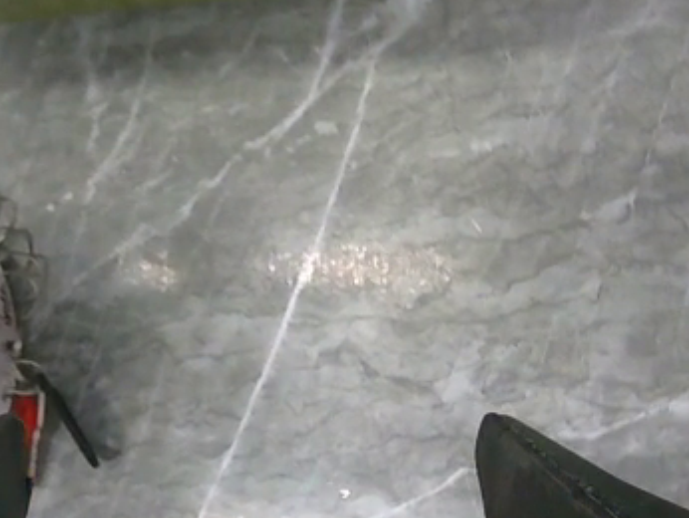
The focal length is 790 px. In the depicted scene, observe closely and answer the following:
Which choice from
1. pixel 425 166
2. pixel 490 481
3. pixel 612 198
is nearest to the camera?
pixel 490 481

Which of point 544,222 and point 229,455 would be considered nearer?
point 544,222

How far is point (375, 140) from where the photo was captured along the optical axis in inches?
11.49

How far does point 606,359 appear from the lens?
0.26 metres

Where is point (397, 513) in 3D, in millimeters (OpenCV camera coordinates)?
(19, 92, 279)

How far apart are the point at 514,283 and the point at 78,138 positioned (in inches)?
7.68

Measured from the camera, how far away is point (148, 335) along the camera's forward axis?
31.9cm

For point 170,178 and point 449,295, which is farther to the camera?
point 170,178

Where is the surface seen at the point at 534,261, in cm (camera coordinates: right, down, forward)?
(6.3, 0.2, 27.0)

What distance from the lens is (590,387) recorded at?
0.26m

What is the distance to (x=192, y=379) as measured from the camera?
0.31 meters

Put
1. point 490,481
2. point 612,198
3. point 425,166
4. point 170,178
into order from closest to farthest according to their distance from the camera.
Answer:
1. point 490,481
2. point 612,198
3. point 425,166
4. point 170,178

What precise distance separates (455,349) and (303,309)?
0.06 metres

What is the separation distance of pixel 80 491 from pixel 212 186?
5.68 inches

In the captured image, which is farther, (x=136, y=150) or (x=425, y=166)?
(x=136, y=150)

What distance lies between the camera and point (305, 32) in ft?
1.00

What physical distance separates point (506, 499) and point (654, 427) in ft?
0.46

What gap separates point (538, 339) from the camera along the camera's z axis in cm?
26.7

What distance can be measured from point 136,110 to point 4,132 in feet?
0.24

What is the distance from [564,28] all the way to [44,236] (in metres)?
0.23

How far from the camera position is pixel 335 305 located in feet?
0.96

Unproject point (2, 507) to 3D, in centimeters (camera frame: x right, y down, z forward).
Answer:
(-5.9, 4.3, 12.8)

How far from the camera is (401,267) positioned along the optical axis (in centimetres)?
28.5
